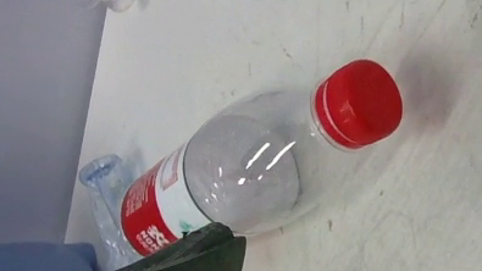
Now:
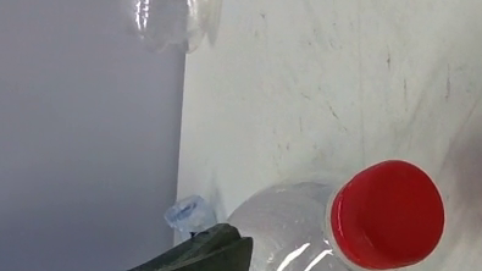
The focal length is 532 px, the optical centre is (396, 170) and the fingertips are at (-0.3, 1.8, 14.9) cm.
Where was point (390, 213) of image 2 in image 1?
[368, 94]
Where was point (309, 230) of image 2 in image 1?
[270, 132]
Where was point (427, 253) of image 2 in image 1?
[391, 131]
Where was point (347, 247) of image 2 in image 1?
[329, 124]
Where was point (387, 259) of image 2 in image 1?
[363, 131]
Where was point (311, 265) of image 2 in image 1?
[274, 161]
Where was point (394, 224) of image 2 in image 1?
[370, 103]
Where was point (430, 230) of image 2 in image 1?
[394, 112]
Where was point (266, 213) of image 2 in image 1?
[225, 130]
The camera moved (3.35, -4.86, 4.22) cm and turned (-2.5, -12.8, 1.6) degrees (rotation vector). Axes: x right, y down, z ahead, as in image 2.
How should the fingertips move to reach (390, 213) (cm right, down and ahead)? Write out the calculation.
In image 1: (368, 94)
Lens distortion: small
With the camera's turn undone = (368, 94) rotated by (2.5, 12.8, -1.6) degrees = (485, 68)
Disparity in y = 68 - 213 = -145 px
Pixels from centre = 68 - 170 = -102 px
Depth = (focal length * move down - pixels from centre * move ahead) / disparity = (532 * (-4.86) - (-102) * 4.22) / (-145) = (-2585.52 - (-430.44)) / (-145) = -2155.08 / (-145) = 14.9 cm
Right of the camera = (x - centre x) * depth / focal length = (390 - 396) * 14.9 / 532 = -0.2 cm
Down from the camera = (y - centre y) * depth / focal length = (213 - 170) * 14.9 / 532 = 1.2 cm
Offset = (right, down, depth) - fingertips = (-0.2, 1.2, 14.9) - (-0.3, 1.8, 14.9) = (0.1, -0.6, 0.0) cm
Would closing now pinch that exact spot? yes
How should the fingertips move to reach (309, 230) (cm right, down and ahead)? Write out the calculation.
In image 1: (270, 132)
Lens distortion: small
With the camera's turn undone = (270, 132) rotated by (2.5, 12.8, -1.6) degrees = (390, 112)
Disparity in y = 112 - 230 = -118 px
Pixels from centre = 112 - 170 = -58 px
Depth = (focal length * move down - pixels from centre * move ahead) / disparity = (532 * (-4.86) - (-58) * 4.22) / (-118) = (-2585.52 - (-244.76)) / (-118) = -2340.76 / (-118) = 19.8 cm
Right of the camera = (x - centre x) * depth / focal length = (309 - 396) * 19.8 / 532 = -3.2 cm
Down from the camera = (y - centre y) * depth / focal length = (230 - 170) * 19.8 / 532 = 2.2 cm
Offset = (right, down, depth) - fingertips = (-3.2, 2.2, 19.8) - (-0.3, 1.8, 14.9) = (-2.9, 0.4, 4.9) cm
Would closing now pinch that exact spot? no
